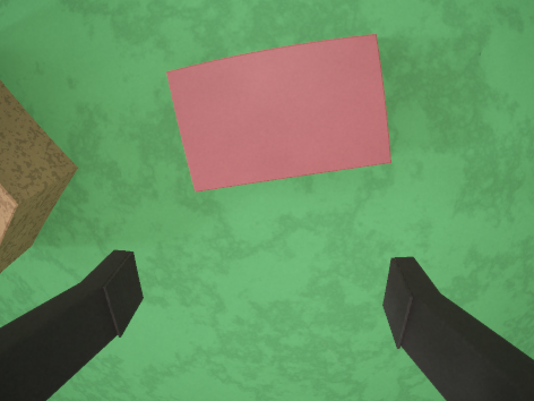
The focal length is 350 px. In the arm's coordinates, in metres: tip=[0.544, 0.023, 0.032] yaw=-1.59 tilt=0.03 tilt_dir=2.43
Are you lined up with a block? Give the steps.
Block: pixel (283, 112)
Spot straight below the gripper: (271, 210)
Error right in the picture ≈ 0.007 m
Error up in the picture ≈ 0.052 m
Picture right, in the arm's axes = (cos(yaw), sin(yaw)) = (cos(-1.59), sin(-1.59)) = (-0.019, -1.000)
Picture up, in the arm's axes = (-sin(yaw), cos(yaw)) = (1.000, -0.019)
Move = error right × picture right + error up × picture up = 0.007 × (-0.019, -1.000) + 0.052 × (1.000, -0.019) = (0.052, -0.008) m
Target = tip + move = (0.544, 0.023) + (0.052, -0.008) = (0.596, 0.015) m
Distance to move = √(0.052² + (-0.008)²) = 0.053 m
Lined up (within 0.02 m)? 0.053 ≥ 0.02, so no
